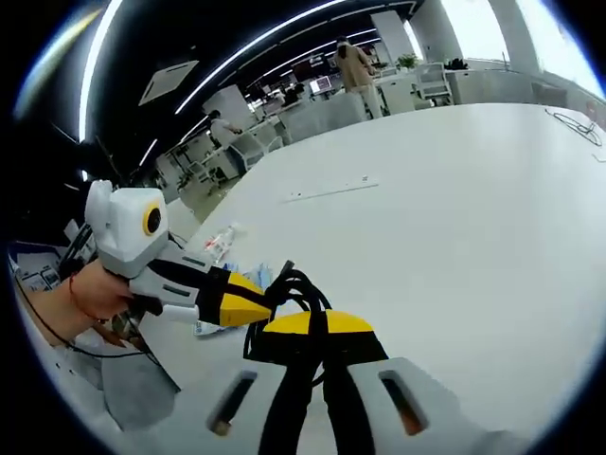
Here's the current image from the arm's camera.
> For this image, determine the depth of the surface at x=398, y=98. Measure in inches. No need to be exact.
93 in
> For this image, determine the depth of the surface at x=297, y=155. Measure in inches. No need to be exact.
35 in
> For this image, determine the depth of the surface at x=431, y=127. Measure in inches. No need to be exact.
23 in
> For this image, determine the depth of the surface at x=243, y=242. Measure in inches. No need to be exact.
21 in
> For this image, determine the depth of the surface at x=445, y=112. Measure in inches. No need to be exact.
25 in
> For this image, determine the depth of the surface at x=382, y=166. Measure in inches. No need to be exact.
20 in
